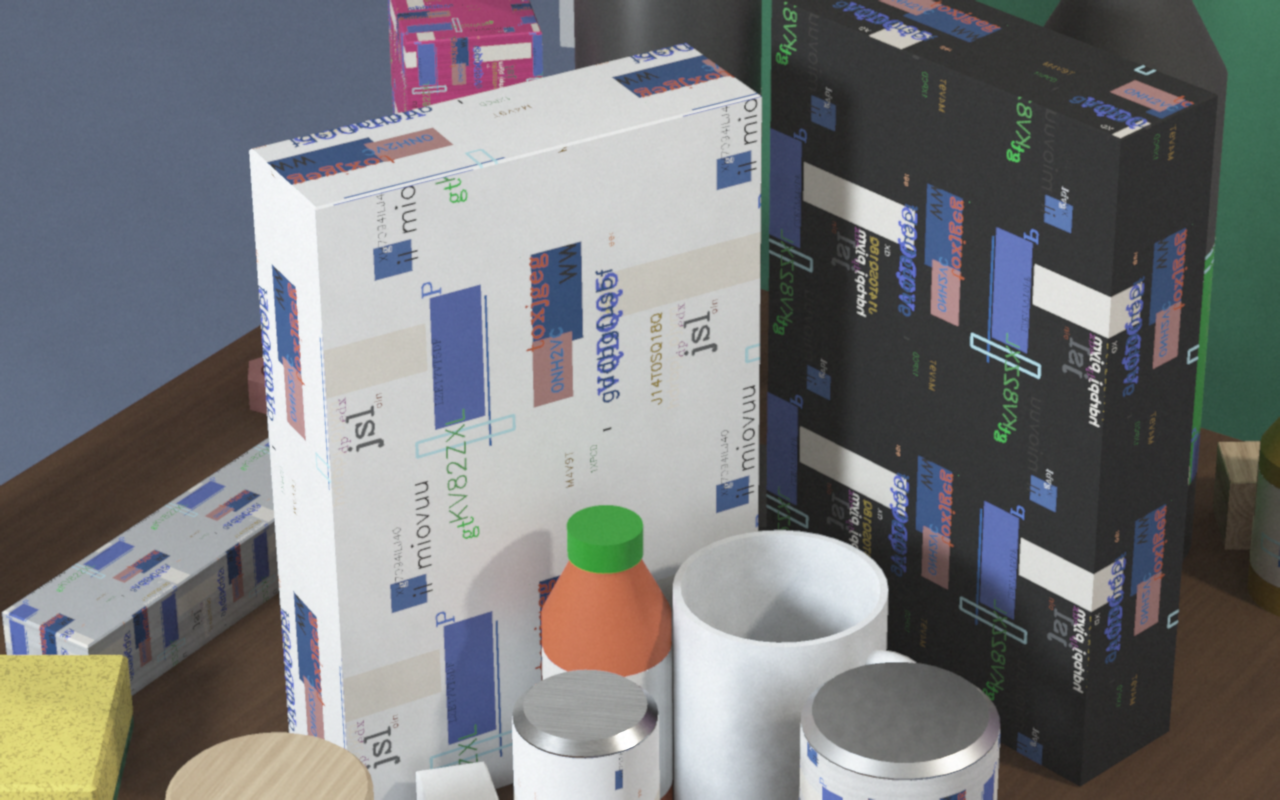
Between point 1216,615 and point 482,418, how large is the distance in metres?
0.382

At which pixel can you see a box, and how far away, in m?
(992, 348), 1.454 m

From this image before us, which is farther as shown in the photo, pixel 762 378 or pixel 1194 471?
pixel 762 378

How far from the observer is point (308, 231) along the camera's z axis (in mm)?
1353

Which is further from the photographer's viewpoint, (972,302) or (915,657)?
(915,657)

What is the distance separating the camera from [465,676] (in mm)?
1476

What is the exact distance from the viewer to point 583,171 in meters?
1.396

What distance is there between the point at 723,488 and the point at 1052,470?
0.138 meters

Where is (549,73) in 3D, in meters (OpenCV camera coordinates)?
(-0.099, -0.357, 4.015)

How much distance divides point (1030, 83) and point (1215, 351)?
716 mm

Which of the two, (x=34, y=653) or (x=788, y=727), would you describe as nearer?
(x=788, y=727)

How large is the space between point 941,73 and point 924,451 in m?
0.171

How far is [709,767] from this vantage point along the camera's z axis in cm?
145.5

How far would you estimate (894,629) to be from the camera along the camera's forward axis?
5.125ft

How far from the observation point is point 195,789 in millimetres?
1341

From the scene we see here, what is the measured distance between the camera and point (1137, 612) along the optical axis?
1.491 meters

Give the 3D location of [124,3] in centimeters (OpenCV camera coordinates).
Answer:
(-58.8, -45.2, 419.0)

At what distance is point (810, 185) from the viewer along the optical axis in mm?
1501
